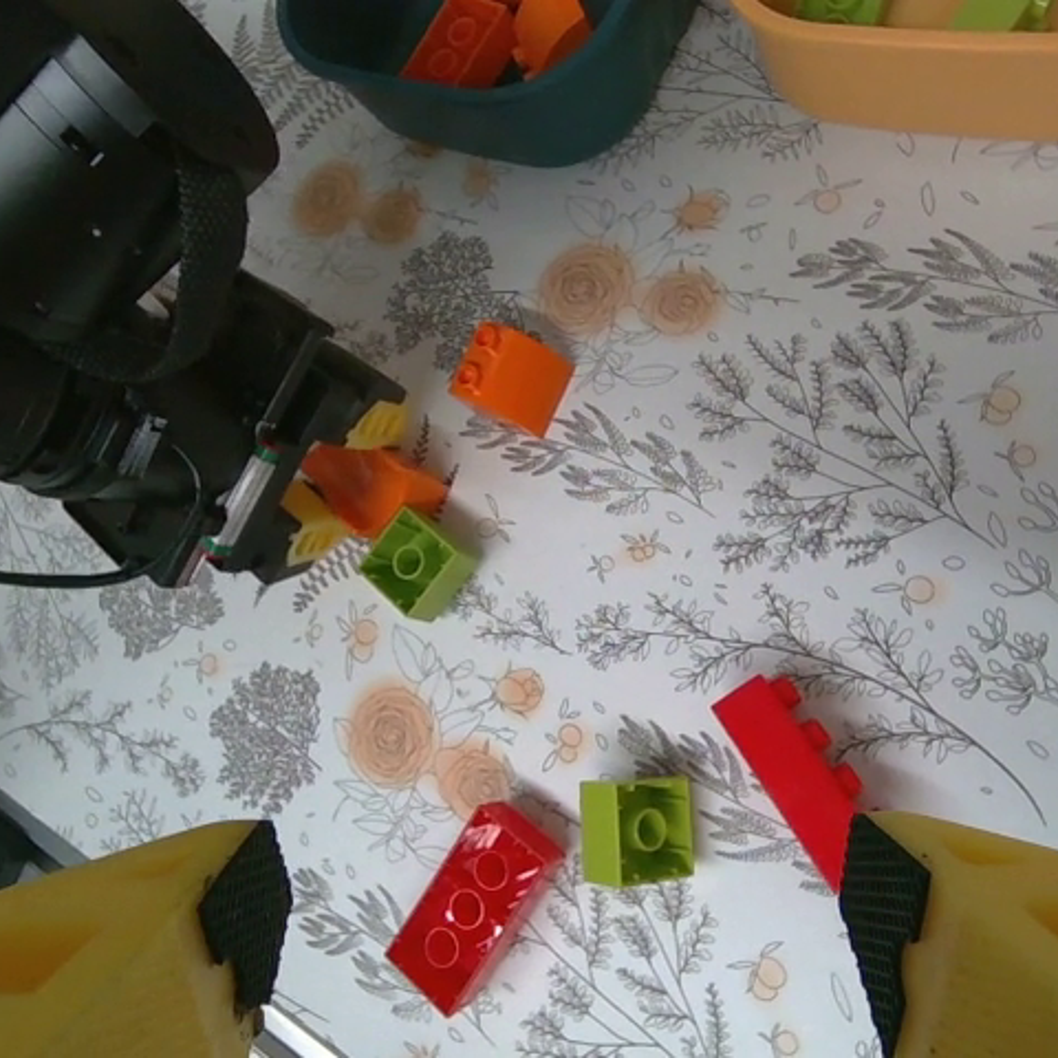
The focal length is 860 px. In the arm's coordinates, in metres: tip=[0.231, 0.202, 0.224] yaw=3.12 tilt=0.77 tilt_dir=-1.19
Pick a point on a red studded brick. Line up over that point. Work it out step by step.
Red studded brick: pixel (477, 904)
Going straight down, the gripper lands at: (777, 788)
Error right in the picture ≈ -0.103 m
Error up in the picture ≈ -0.038 m
Picture right, in the arm's axes = (cos(yaw), sin(yaw)) = (cos(3.12), sin(3.12)) = (-1.000, 0.022)
Picture up, in the arm's axes = (-sin(yaw), cos(yaw)) = (-0.022, -1.000)
Move = error right × picture right + error up × picture up = -0.103 × (-1.000, 0.022) + (-0.038) × (-0.022, -1.000) = (0.104, 0.036) m
New position = tip + move = (0.231, 0.202) + (0.104, 0.036) = (0.335, 0.238) m
Length of the move = √(0.104² + 0.036²) = 0.110 m
Lined up to begin with (within 0.02 m)? 0.110 ≥ 0.02, so no
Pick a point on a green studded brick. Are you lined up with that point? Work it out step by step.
Green studded brick: pixel (417, 563)
Going straight down, the gripper lands at: (777, 788)
Error right in the picture ≈ -0.133 m
Error up in the picture ≈ 0.084 m
Picture right, in the arm's axes = (cos(yaw), sin(yaw)) = (cos(3.12), sin(3.12)) = (-1.000, 0.022)
Picture up, in the arm's axes = (-sin(yaw), cos(yaw)) = (-0.022, -1.000)
Move = error right × picture right + error up × picture up = -0.133 × (-1.000, 0.022) + 0.084 × (-0.022, -1.000) = (0.131, -0.087) m
New position = tip + move = (0.231, 0.202) + (0.131, -0.087) = (0.362, 0.115) m
Length of the move = √(0.131² + (-0.087)²) = 0.157 m
Lined up (within 0.02 m)? 0.157 ≥ 0.02, so no
